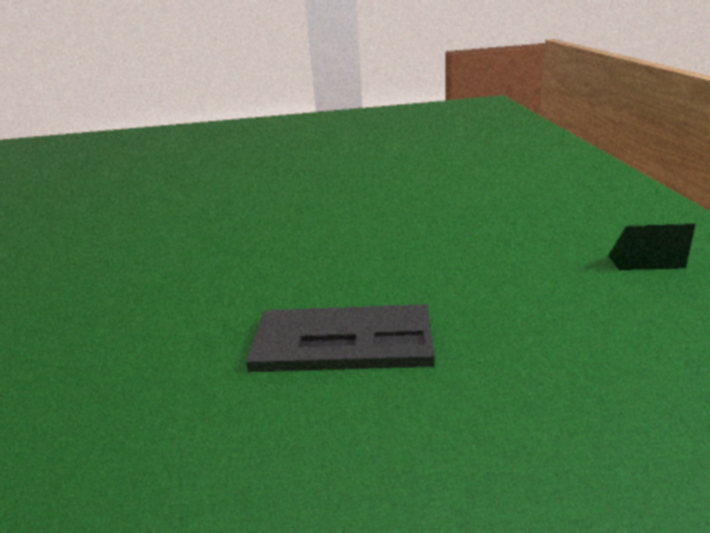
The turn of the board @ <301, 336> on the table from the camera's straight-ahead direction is 86 degrees.
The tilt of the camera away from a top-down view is 63 degrees.
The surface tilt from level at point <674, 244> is 90 degrees.
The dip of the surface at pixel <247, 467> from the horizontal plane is 0 degrees.
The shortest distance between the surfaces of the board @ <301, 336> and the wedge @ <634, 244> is 0.19 metres.
